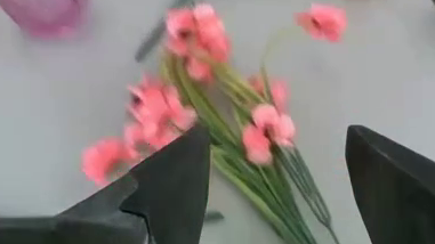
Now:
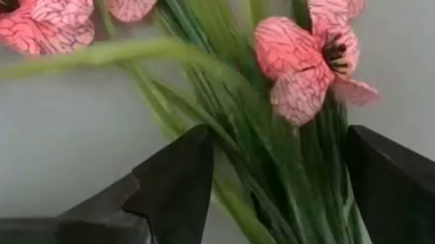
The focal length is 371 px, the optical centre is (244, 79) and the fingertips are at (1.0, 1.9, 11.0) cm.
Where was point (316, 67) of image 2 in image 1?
[263, 140]
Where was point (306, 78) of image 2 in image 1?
[259, 145]
